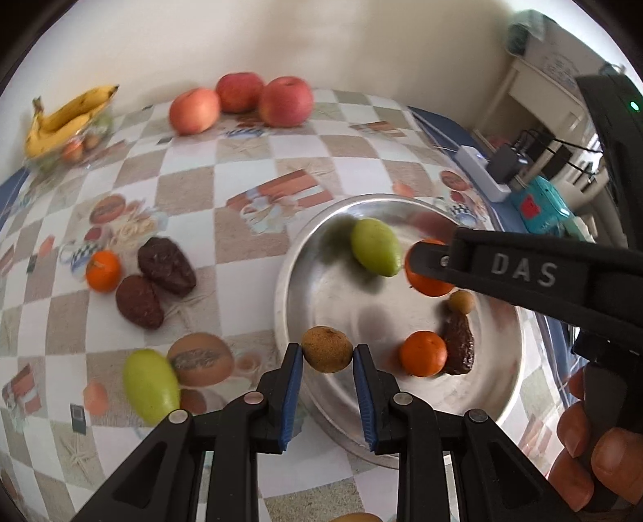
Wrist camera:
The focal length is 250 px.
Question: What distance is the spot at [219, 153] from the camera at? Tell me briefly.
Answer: Along the camera's viewing axis, the spot at [219, 153] is 260mm out.

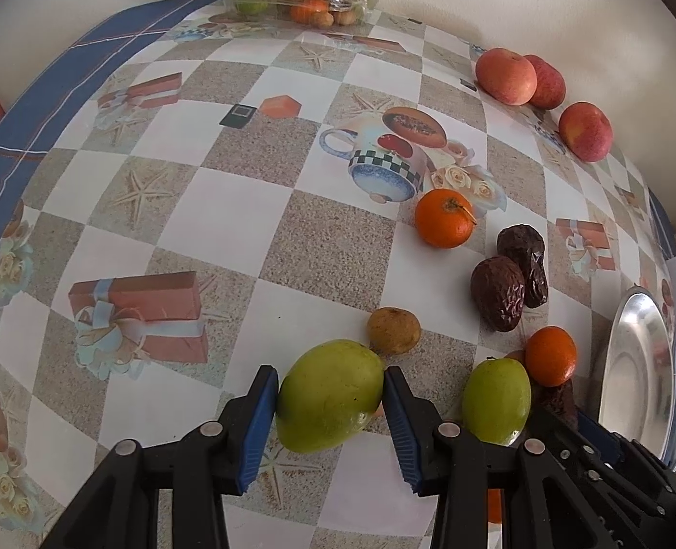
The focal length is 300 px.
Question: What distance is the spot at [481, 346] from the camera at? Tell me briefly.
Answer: Along the camera's viewing axis, the spot at [481, 346] is 163mm out.

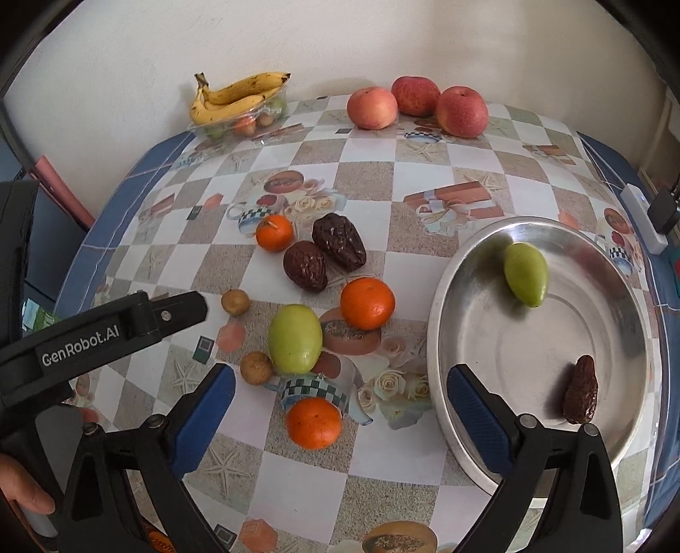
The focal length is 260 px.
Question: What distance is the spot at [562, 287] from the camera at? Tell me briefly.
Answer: Along the camera's viewing axis, the spot at [562, 287] is 178mm out.

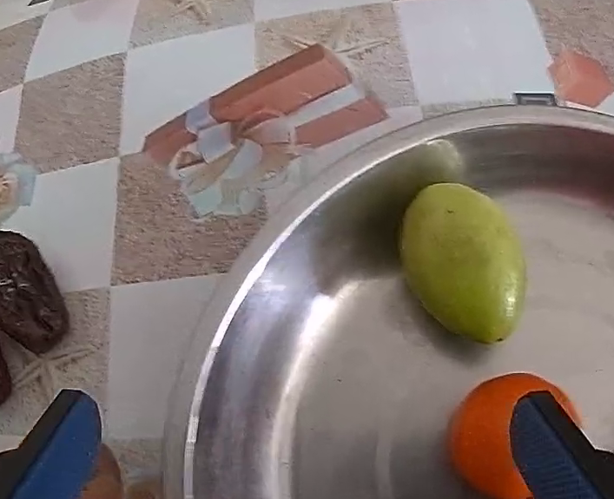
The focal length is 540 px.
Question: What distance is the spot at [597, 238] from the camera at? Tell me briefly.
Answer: Along the camera's viewing axis, the spot at [597, 238] is 181mm out.

